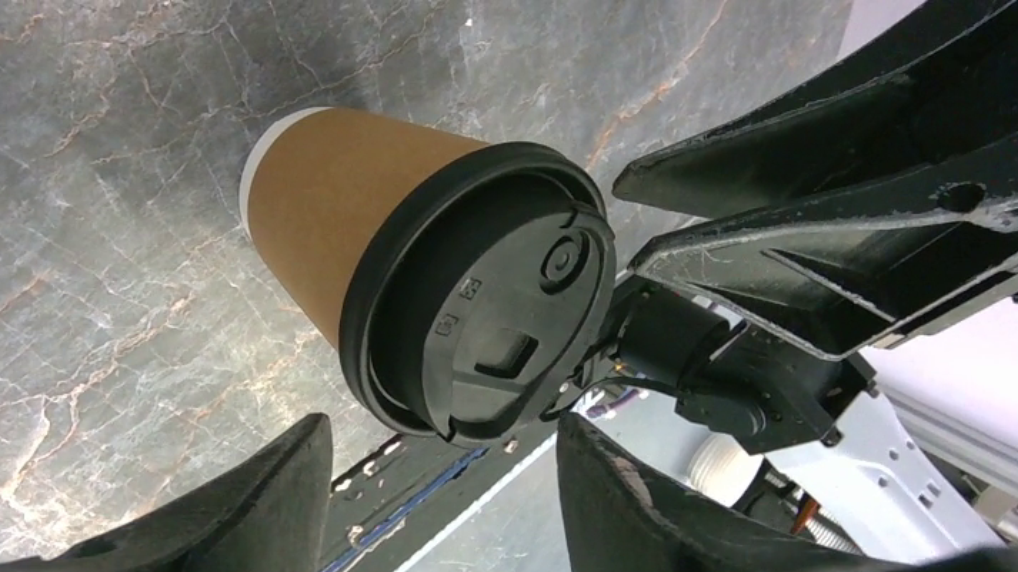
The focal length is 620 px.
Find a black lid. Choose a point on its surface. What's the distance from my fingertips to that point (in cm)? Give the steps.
Where the fingertips would meet: pixel (441, 421), depth ≈ 14.9 cm
Black lid: pixel (479, 291), depth ≈ 14.6 cm
Ahead = object depth − fingertip depth = 14.6 − 14.9 = -0.3 cm
Right of the fingertips ≈ 0.9 cm
Down from the fingertips ≈ -3.1 cm
Distance = √(ahead² + right² + down²) = √((-0.3)² + 0.9² + (-3.1)²) = 3.2 cm
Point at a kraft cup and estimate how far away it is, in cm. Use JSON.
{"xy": [340, 163], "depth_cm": 17.2}
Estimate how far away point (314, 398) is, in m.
0.287
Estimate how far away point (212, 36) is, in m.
0.180
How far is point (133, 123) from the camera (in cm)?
17.8
